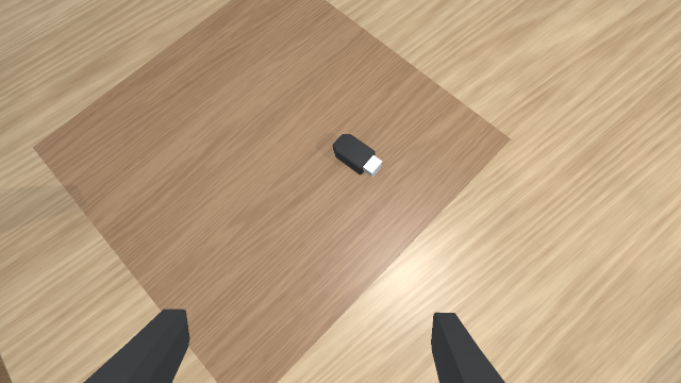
Checking: how far is the point at (165,143) from my camera right now?
A: 24.7 cm
B: 35.8 cm
B
what is distance of the plug at (356,154) to the camera
A: 3.8 cm
B: 7.8 cm
C: 32.7 cm
D: 15.9 cm
C
From this vantage point, how far off is the point at (401,182)?
A: 21.9 cm
B: 33.4 cm
B
How far would I have to move to get from the point at (78,203) to the plug at (356,154) in a straight line?
A: 204.5 cm
B: 48.6 cm
C: 99.7 cm
D: 23.7 cm
D
Length of the straight line joining the point at (264,229) and the point at (401,182)?
A: 11.7 cm
B: 3.4 cm
C: 6.3 cm
D: 21.8 cm
A
Can you measure the point at (70,197) to the point at (575,134)?
A: 30.4 cm
B: 85.0 cm
C: 60.3 cm
D: 42.8 cm
D
Tell me the distance between the camera and the point at (575,134).
A: 63.4 cm
B: 34.1 cm
B
How much is the distance from the point at (165,143) to the point at (188,164)?
A: 1.6 cm
B: 0.8 cm
C: 3.2 cm
C
